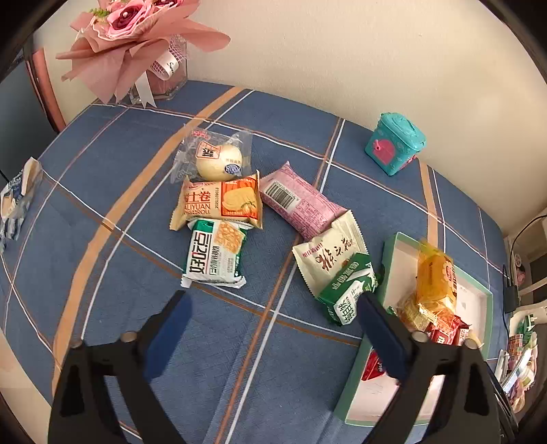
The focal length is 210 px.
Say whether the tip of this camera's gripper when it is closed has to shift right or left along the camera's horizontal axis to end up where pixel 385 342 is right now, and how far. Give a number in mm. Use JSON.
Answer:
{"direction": "right", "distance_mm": 48}

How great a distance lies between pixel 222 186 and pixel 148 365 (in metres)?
0.178

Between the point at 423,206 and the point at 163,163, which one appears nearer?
the point at 163,163

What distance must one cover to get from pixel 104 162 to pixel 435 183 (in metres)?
0.626

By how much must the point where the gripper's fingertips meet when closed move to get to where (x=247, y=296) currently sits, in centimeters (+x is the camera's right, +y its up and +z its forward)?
(-2.5, -2.8, 7.5)

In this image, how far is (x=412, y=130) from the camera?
256mm

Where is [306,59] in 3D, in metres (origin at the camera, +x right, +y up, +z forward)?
(0.069, 0.354, 0.311)

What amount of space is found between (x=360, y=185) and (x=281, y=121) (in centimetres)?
17.4

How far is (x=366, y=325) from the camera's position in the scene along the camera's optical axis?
0.293ft

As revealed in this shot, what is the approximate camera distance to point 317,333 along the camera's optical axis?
198mm

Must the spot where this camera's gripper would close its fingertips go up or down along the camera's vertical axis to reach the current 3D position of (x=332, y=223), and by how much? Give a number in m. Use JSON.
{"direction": "up", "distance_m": 0.047}

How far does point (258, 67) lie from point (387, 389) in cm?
60.4

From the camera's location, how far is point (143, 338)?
0.063 m

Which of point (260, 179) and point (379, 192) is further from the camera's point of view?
point (379, 192)

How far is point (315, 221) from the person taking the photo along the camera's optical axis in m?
0.220

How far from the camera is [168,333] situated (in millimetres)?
75

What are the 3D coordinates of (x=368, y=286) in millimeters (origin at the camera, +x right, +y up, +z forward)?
(99, -54, 197)

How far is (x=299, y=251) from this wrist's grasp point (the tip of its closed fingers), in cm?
7.8

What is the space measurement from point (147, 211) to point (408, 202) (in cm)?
38.3

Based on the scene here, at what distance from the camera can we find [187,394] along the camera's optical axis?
0.152 m

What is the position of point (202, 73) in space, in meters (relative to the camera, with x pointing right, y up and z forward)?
(-0.169, 0.391, 0.379)

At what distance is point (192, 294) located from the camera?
19.7 cm

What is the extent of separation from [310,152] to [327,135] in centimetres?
6.5

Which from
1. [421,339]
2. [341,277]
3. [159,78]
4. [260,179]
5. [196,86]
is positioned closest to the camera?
[421,339]

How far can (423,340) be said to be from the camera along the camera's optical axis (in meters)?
0.060

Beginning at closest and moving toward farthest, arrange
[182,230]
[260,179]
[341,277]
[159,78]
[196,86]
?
[341,277] → [182,230] → [260,179] → [159,78] → [196,86]

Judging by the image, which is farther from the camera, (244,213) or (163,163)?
(163,163)
